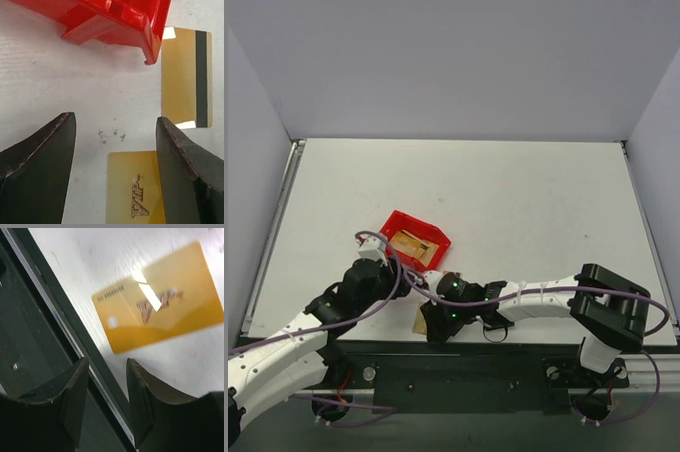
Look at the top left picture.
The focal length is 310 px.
Determine whether the striped card at pixel (182, 79) is located at a distance greater than 100 millimeters from the camera. (yes/no)
Yes.
Determine whether the point at (83, 98) is located at a distance greater than 90 millimeters from the camera. (yes/no)
Yes.
Determine whether the point at (167, 128) is located at a distance greater than 84 millimeters from the camera. (yes/no)
Yes.
Determine whether the point at (75, 198) is located at a distance greater than 540 millimeters from the camera. (yes/no)
No.
Determine whether the point at (3, 161) is located at a distance greater than 60 millimeters from the camera. (yes/no)
Yes.
